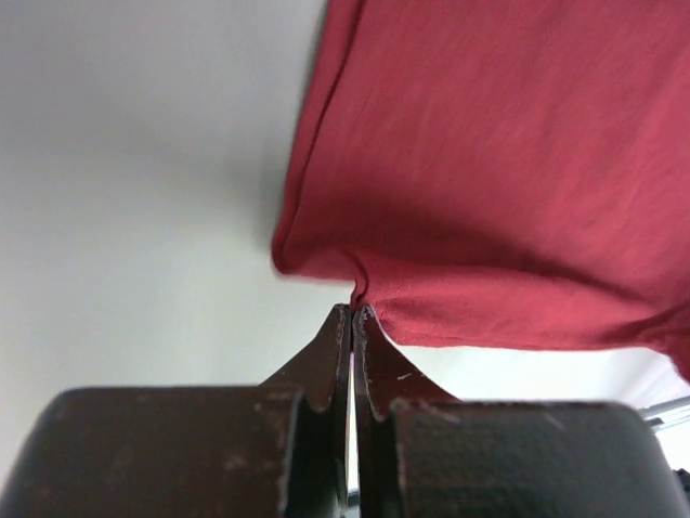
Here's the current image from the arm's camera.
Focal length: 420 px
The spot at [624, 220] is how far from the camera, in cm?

25.9 centimetres

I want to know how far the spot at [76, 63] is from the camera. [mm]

118 millimetres

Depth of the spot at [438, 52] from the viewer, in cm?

15.3 centimetres

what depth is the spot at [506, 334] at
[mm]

286 millimetres

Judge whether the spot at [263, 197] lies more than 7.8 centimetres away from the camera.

yes

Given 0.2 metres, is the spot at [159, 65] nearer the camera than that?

yes

